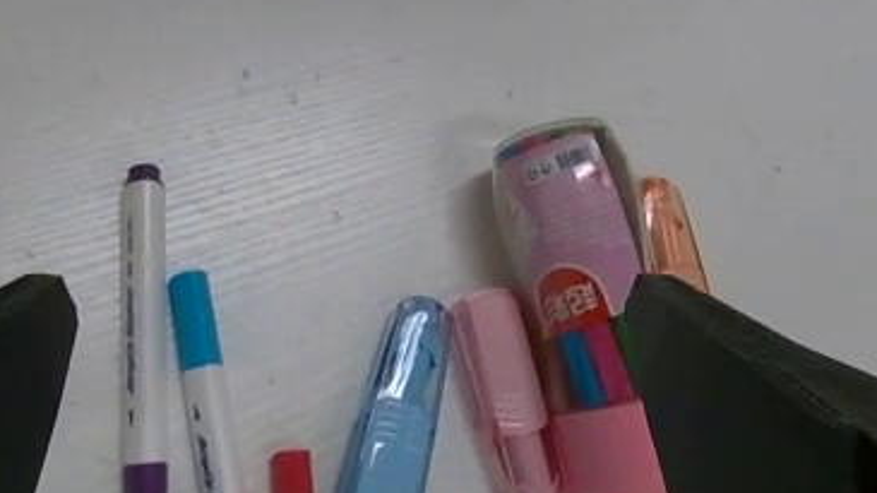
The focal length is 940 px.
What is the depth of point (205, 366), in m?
0.287
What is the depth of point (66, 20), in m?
0.312
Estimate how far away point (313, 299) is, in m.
0.310
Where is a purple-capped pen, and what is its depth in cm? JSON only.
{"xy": [145, 472], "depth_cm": 27.2}
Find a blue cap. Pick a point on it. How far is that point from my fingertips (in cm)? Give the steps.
Where the fingertips would meet: at (346, 294), depth ~ 14.9 cm
Blue cap: at (198, 345), depth ~ 28.9 cm
Ahead = object depth - fingertip depth = 28.9 - 14.9 = 14.0 cm
Right of the fingertips ~ -5.1 cm
Down from the fingertips ~ 3.1 cm
Total distance = sqrt(ahead**2 + right**2 + down**2) = sqrt(14.0**2 + (-5.1)**2 + 3.1**2) = 15.2 cm
